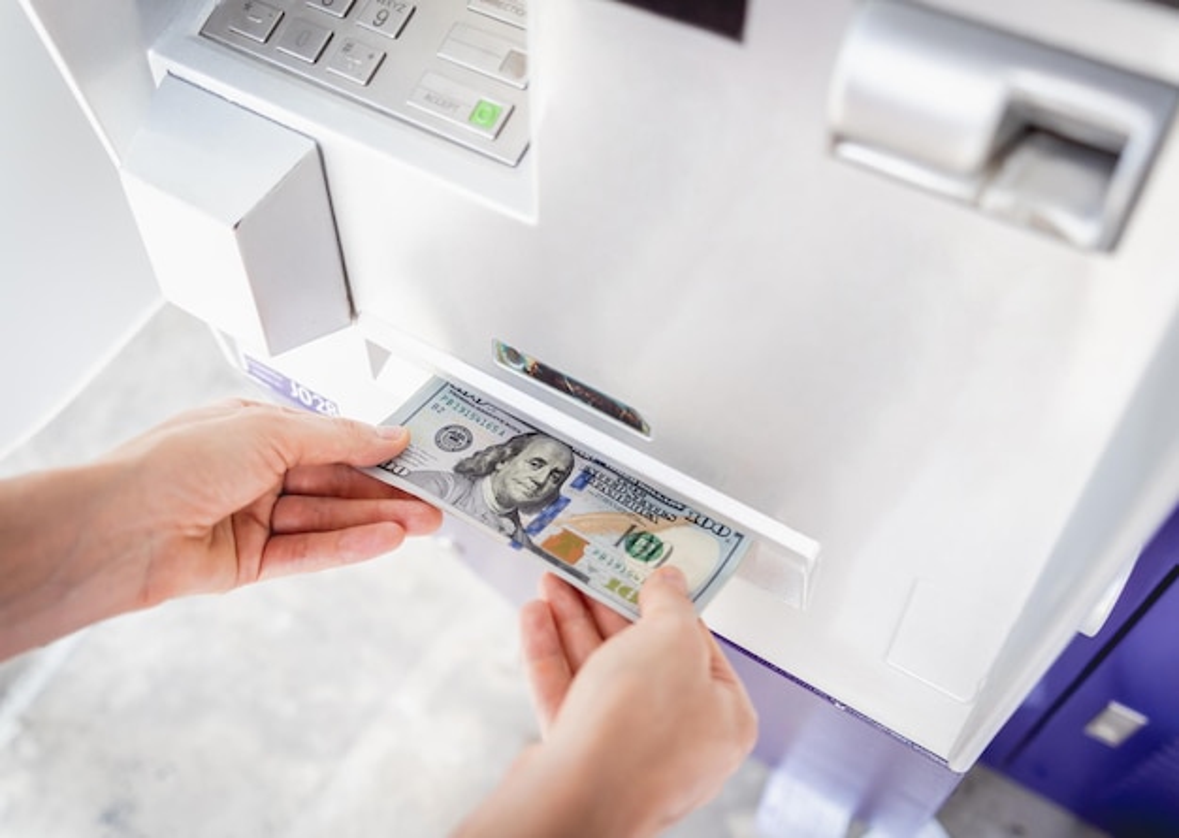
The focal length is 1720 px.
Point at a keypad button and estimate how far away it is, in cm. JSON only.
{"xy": [460, 104], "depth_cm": 69.7}
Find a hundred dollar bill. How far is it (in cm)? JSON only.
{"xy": [554, 499], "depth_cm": 75.1}
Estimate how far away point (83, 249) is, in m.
0.930
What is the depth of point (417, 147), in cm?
68.9
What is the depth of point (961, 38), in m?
0.527
